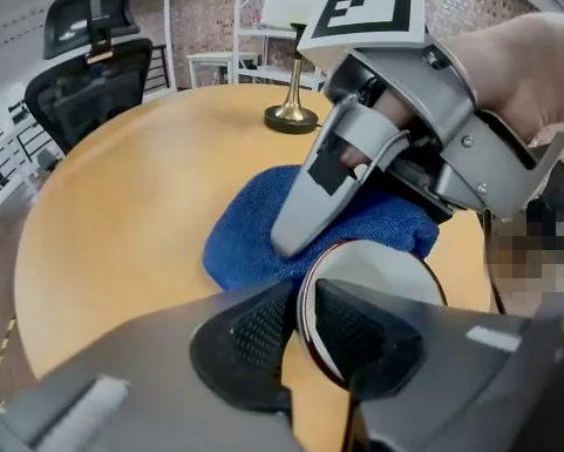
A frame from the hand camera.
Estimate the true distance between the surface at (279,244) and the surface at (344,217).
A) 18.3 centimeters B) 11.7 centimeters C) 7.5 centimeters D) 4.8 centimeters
D
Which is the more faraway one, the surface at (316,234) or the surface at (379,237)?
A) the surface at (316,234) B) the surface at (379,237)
A
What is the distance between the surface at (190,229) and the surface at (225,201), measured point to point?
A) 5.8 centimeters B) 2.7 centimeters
A
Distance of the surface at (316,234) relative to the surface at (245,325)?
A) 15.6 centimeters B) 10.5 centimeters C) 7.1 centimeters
C
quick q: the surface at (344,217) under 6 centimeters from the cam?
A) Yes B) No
B
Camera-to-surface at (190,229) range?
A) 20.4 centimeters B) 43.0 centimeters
A
